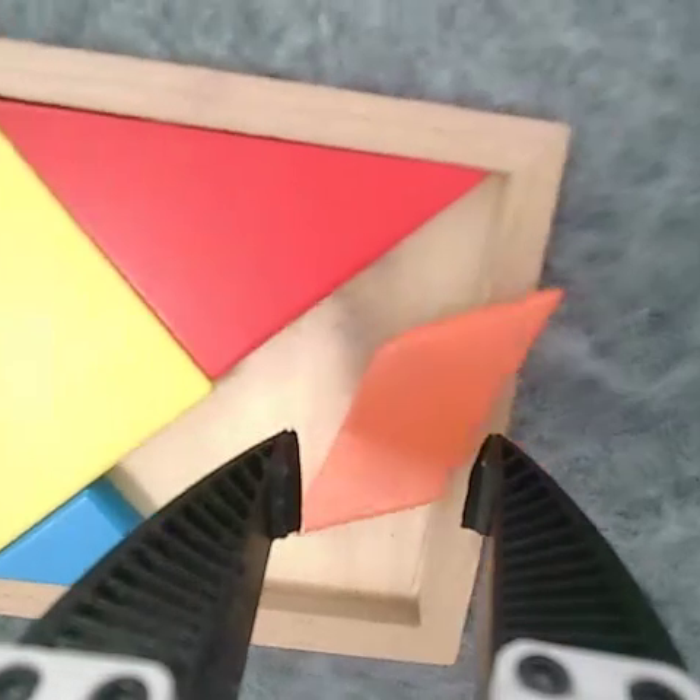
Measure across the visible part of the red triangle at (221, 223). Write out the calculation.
Actual span ≈ 4.6 cm
Edge pixels: (201, 366), (235, 134)
Span in the image = √((235 − 201)² + (366 − 134)²) = 234 px
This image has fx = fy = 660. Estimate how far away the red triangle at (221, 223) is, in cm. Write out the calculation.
Distance = focal length × actual span / span in the image = 660 × 4.6 / 234 = 13.0 cm
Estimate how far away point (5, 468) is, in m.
0.141
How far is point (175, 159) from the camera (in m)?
0.125
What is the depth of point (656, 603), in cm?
15.9
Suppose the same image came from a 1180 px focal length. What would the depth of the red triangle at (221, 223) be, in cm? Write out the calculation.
Distance = focal length × actual span / span in the image = 1180 × 4.6 / 234 = 23.2 cm
